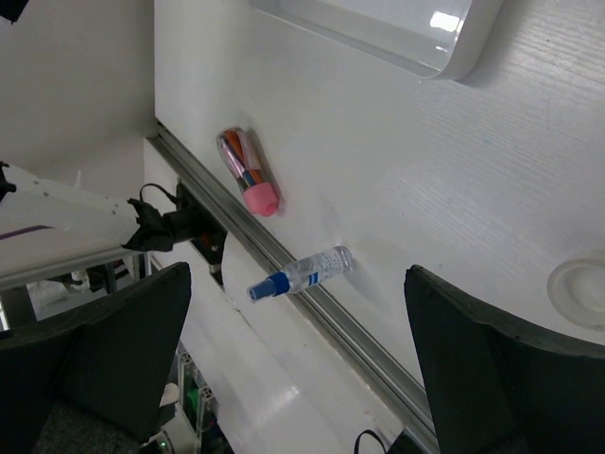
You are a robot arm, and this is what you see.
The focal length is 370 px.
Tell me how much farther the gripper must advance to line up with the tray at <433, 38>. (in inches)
That'd be 9.0 in.

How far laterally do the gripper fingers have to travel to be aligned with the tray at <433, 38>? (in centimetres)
Just about 10.4 cm to the right.

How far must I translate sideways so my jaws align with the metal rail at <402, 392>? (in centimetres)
Probably 11.1 cm to the right.

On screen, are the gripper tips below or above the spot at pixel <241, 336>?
The gripper tips appear above the spot at pixel <241, 336> in the image.

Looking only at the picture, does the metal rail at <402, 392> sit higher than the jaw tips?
Nope.

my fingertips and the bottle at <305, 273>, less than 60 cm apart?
Yep

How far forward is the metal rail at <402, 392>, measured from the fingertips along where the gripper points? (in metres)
I'd say 0.045 m.

